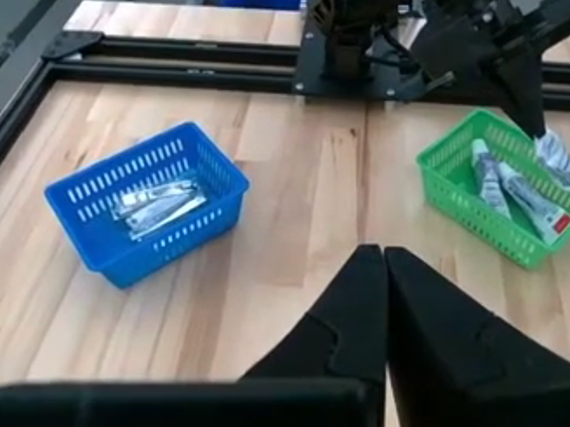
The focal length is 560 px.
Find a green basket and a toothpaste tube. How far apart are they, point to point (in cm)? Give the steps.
Green basket: pixel (499, 136), depth: about 58.2 cm
Toothpaste tube: pixel (550, 217), depth: about 53.3 cm
Difference across the image: about 8.8 cm
Depth difference = 58.2 - 53.3 = 4.9 cm
Distance = sqrt(difference across the image^2 + depth difference^2) = sqrt(8.8^2 + 4.9^2) = 10.1 cm
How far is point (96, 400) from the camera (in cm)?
3.5
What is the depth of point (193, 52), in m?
0.72
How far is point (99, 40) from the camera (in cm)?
72.4
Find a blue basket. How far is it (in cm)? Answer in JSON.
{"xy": [179, 153], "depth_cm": 57.5}
